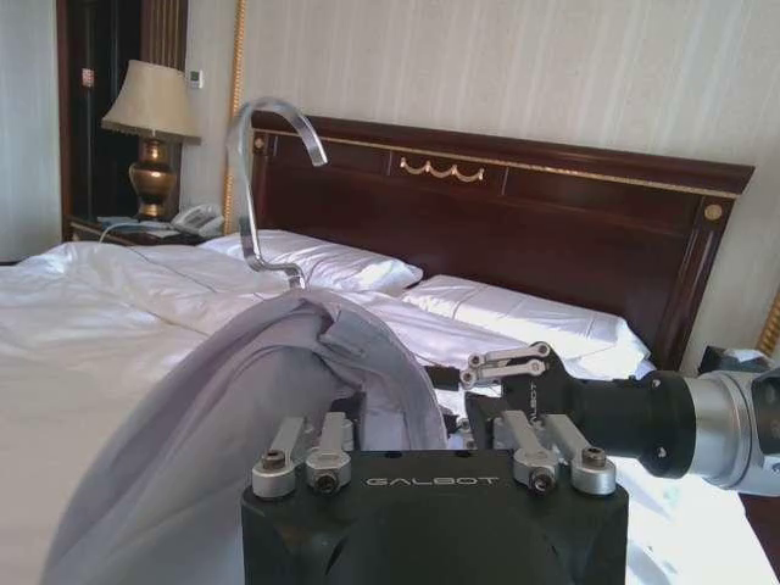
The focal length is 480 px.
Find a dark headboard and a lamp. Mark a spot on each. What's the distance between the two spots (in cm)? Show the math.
Dark headboard: at (605, 230), depth ≈ 161.5 cm
Lamp: at (150, 109), depth ≈ 220.2 cm
Offset across the image ≈ 194.6 cm
Depth offset = 220.2 - 161.5 = 58.7 cm
Distance = sqrt(offset across the image^2 + depth offset^2) = sqrt(194.6^2 + 58.7^2) = 203.3 cm
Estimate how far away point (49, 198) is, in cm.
318.5
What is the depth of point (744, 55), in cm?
141.4
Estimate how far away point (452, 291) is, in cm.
156.6
